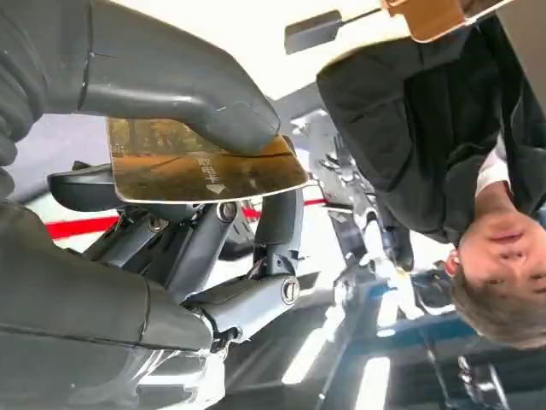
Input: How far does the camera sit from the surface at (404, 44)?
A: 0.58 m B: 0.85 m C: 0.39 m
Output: A
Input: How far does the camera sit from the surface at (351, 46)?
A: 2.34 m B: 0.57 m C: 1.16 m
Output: B
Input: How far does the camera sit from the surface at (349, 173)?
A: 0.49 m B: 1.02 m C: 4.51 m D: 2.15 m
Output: D
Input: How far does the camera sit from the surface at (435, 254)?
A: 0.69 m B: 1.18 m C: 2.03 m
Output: C
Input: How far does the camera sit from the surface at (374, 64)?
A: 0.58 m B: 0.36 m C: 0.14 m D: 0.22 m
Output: A
